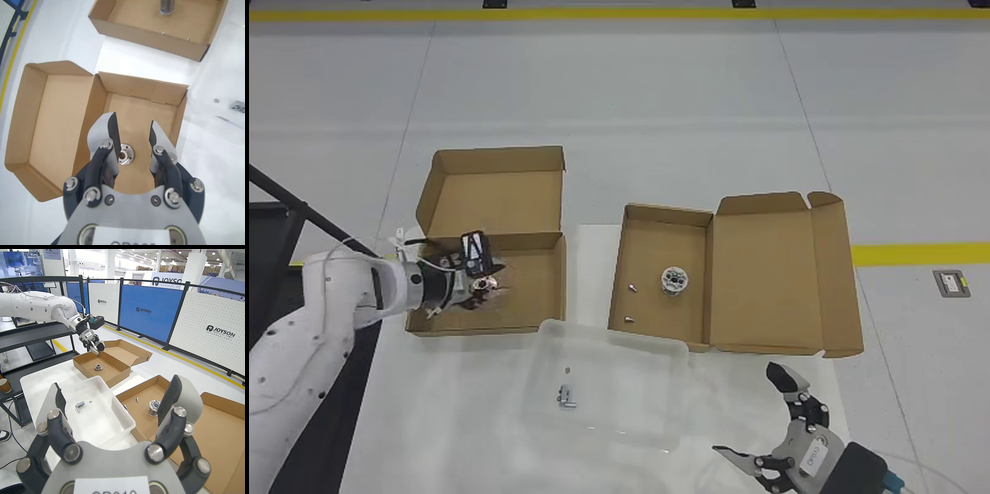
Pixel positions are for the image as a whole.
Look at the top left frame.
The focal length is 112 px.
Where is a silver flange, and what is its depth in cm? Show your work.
Pixel: (126, 156)
Endpoints: (125, 164), (128, 144)
Apparent span = sqrt((128 - 125)^2 + (164 - 144)^2) = 20 px
True span ≈ 5.4 cm
Depth = focal length * true span / apparent span = 112 * 5.4 / 20 = 30.2 cm
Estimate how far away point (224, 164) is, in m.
0.252
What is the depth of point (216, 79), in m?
0.264
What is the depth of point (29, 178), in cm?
26.5
